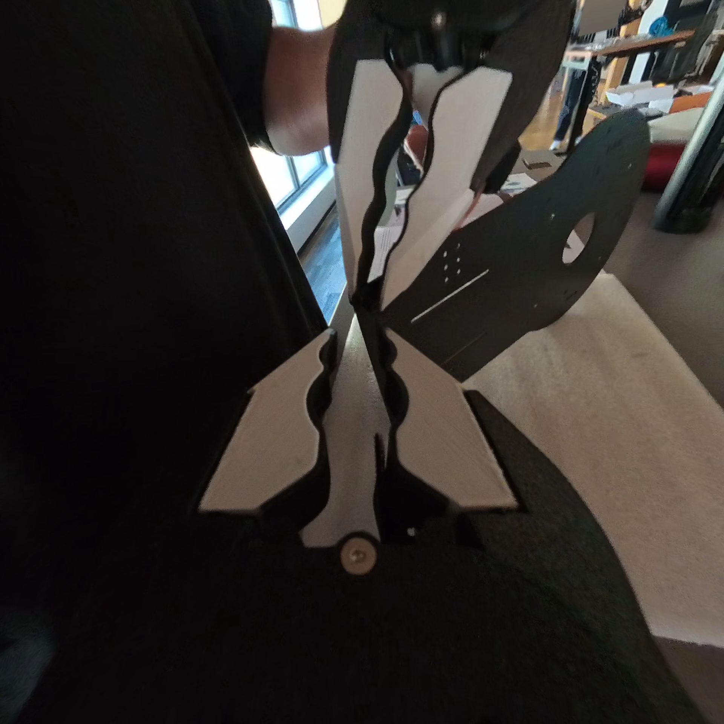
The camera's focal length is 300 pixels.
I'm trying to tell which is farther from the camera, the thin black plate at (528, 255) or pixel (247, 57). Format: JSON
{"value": "pixel (247, 57)"}
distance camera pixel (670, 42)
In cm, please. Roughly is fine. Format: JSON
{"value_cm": 252}
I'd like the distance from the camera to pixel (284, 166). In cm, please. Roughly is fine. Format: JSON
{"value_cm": 339}
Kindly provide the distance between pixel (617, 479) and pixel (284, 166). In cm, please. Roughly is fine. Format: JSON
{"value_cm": 405}
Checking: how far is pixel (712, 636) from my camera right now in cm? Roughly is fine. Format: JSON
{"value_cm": 14}
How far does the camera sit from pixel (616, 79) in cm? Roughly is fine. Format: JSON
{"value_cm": 309}
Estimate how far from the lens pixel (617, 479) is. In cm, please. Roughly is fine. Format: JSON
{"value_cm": 19}
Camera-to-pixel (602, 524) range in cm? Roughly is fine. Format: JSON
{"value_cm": 17}
